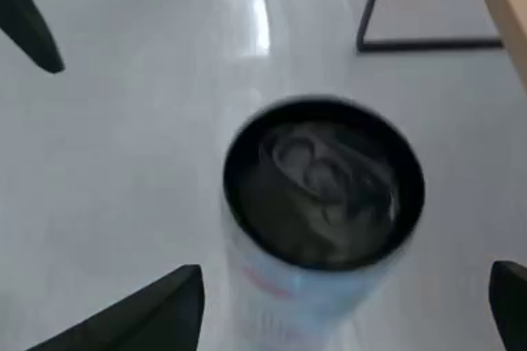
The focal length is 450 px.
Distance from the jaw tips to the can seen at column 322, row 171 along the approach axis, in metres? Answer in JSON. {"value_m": 0.016}
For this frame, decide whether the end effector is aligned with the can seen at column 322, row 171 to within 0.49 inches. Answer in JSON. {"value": false}
